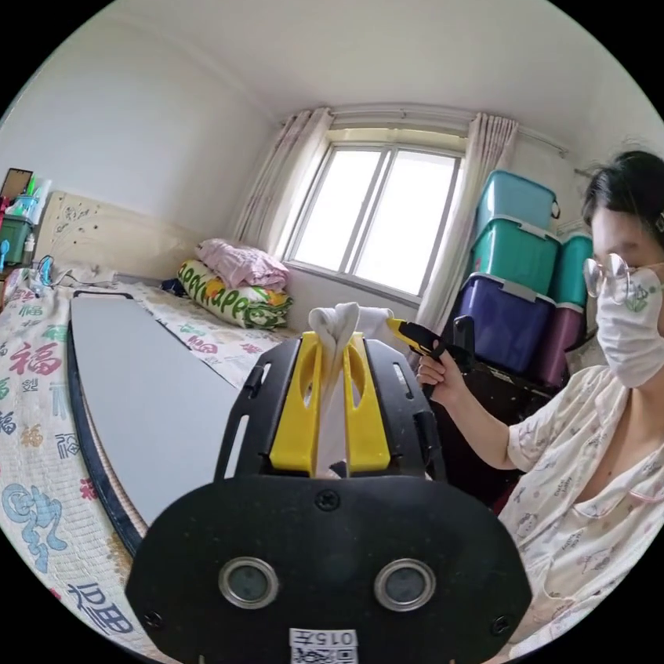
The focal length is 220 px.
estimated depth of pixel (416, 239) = 236 centimetres
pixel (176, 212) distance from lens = 233 centimetres
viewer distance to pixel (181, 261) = 267 centimetres
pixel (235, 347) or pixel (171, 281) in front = pixel (235, 347)
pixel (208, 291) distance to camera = 212 centimetres
